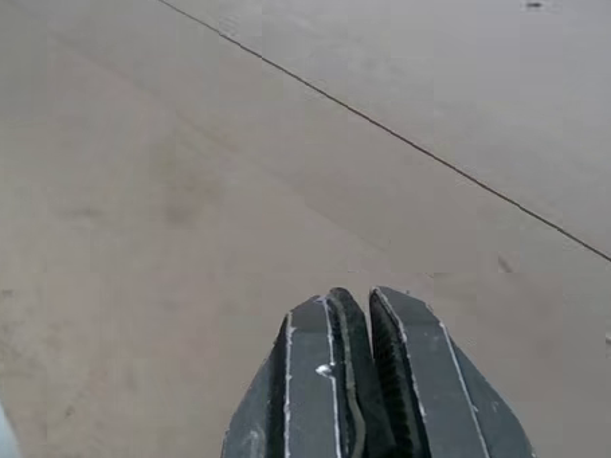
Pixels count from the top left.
Prompt: In this picture, how far from the camera is the spot at pixel (61,219), in centimetres? Roughly is fine.
Response: 18 centimeters

Prompt: hey which is further back, the spot at pixel (408,351) or the spot at pixel (116,429)
Response: the spot at pixel (116,429)

Prompt: What's the distance to the spot at pixel (250,122) from the camera position, in centimetres? Roughly is fine.
Response: 19 centimeters

Prompt: What's the distance from my viewpoint to the spot at pixel (575,375), in centimetres? Roughly is fine.
Response: 13 centimeters

Prompt: In terms of depth, which comes first from the camera: the spot at pixel (118,290) or the spot at pixel (514,433)?
Response: the spot at pixel (514,433)

